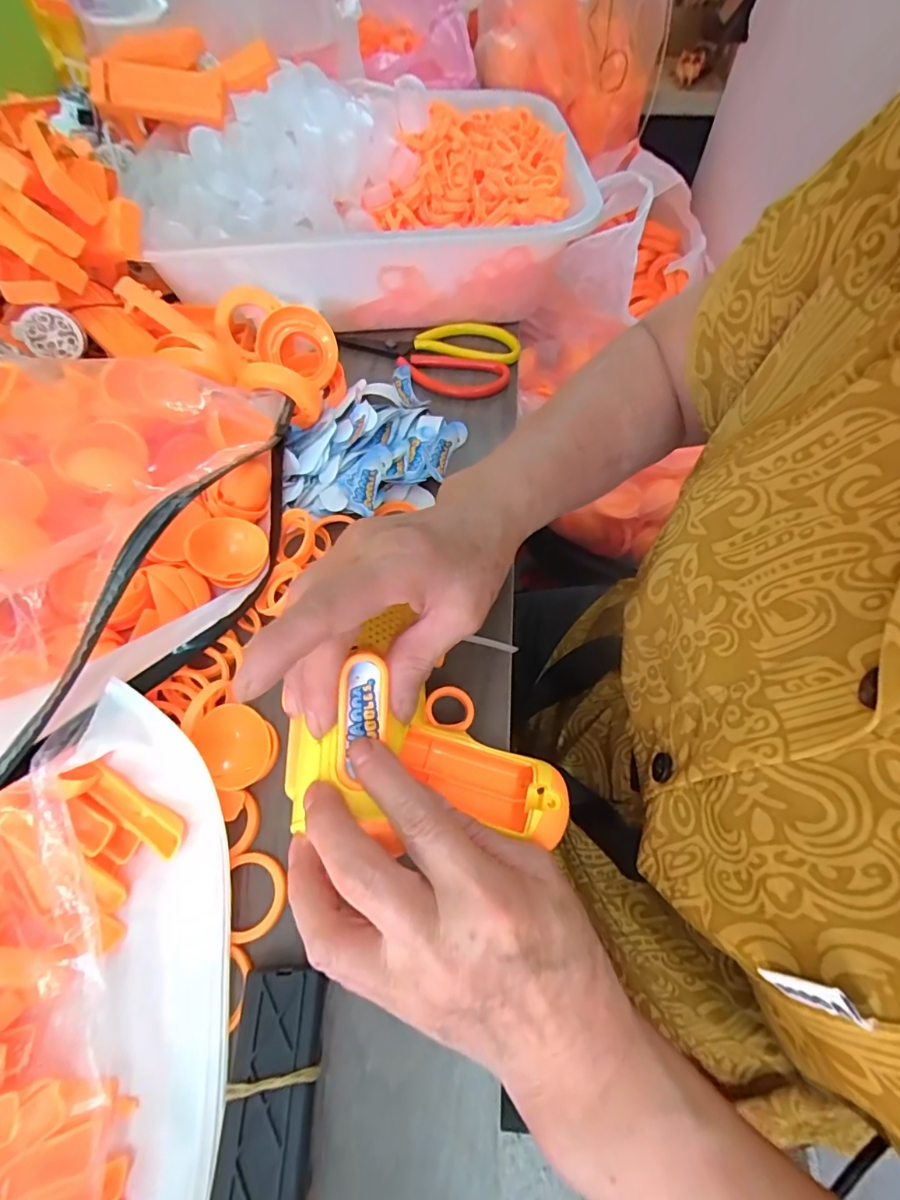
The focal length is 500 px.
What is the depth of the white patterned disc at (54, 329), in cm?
35.1
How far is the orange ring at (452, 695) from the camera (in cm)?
24.5
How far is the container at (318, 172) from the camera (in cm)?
43.9
